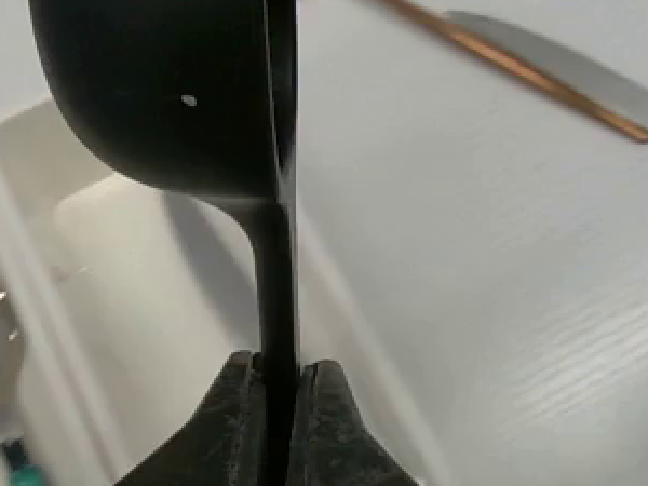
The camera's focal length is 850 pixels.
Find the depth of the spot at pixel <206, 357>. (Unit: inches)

It's roughly 13.3 in from the lens.

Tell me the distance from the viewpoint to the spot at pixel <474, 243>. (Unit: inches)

13.9 in or so.

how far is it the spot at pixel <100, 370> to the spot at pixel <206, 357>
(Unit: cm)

I get 4.2 cm.

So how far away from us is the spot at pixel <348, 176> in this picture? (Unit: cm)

About 36.8 cm from the camera.

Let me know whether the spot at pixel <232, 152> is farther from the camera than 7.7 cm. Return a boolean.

true

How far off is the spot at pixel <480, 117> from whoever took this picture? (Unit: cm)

It's about 37.4 cm away.

